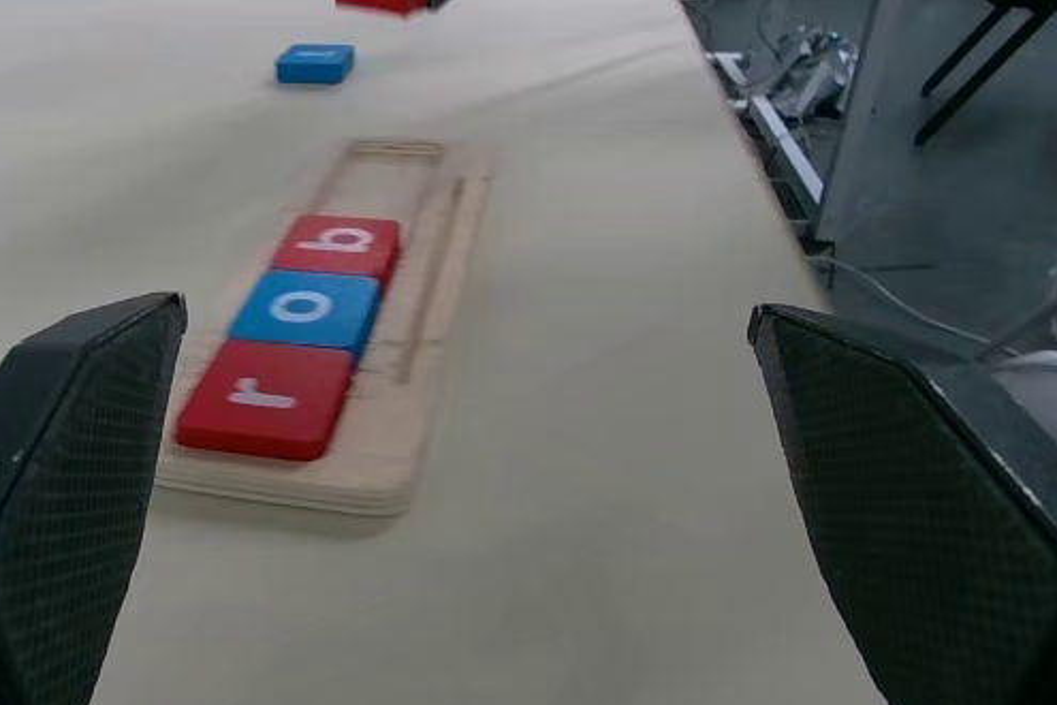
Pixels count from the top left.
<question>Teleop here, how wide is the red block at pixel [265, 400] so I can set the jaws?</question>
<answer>3.0 centimetres</answer>
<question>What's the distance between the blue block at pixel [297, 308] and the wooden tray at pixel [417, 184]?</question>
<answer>8.8 centimetres</answer>
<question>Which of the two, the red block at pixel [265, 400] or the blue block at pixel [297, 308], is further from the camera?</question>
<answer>the blue block</answer>
